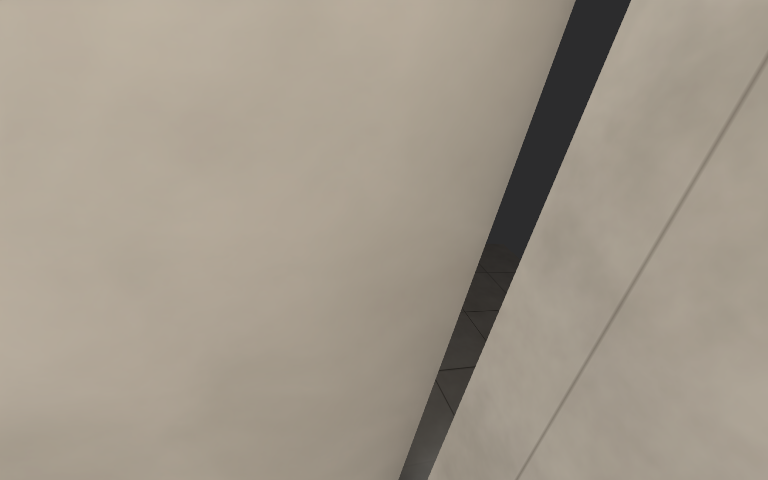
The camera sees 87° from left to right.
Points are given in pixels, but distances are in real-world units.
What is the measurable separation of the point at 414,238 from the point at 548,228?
0.180 metres

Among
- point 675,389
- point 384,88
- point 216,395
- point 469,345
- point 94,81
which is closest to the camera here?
point 675,389

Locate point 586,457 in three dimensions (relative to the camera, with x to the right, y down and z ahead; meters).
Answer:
(0.209, 0.225, 0.419)

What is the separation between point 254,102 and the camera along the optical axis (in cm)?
42.2

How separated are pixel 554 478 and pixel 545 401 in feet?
0.270

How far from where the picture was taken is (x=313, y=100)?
0.439 metres

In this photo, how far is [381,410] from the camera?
29.70 inches

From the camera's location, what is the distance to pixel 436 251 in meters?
0.600

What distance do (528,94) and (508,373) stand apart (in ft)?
1.188

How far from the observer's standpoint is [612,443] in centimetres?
39.2

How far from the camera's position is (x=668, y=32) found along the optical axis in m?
0.352

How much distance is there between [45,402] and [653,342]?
27.77 inches

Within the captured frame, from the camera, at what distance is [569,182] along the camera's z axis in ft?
1.473

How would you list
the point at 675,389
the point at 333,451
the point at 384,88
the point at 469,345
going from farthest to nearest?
1. the point at 469,345
2. the point at 333,451
3. the point at 384,88
4. the point at 675,389

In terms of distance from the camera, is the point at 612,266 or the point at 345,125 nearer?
the point at 612,266

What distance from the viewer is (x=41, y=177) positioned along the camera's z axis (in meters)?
0.396

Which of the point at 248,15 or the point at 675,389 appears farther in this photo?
the point at 248,15

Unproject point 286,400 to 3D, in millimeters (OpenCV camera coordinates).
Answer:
(-159, 262, 662)

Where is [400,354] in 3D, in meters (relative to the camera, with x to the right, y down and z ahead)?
(0.028, 0.195, 0.692)

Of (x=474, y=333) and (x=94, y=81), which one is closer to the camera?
(x=94, y=81)

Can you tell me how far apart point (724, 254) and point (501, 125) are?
0.290m

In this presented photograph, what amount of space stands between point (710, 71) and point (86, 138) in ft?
1.806

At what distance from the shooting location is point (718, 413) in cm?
31.0
